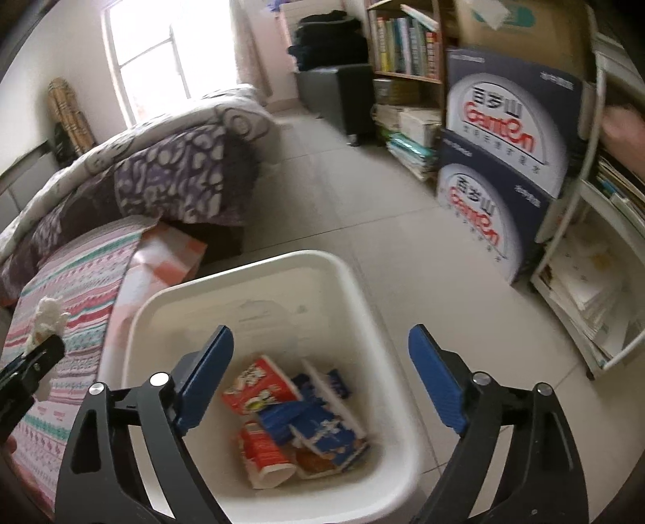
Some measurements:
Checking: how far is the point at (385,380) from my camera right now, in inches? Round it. Around 6 inches.
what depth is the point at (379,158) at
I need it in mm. About 953 millimeters.
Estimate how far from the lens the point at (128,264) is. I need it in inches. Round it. It's about 11 inches away.
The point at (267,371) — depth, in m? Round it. It's about 0.30 meters away.
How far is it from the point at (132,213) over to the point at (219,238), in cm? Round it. Somewhere around 23 centimeters.
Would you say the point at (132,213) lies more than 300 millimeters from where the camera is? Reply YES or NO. YES
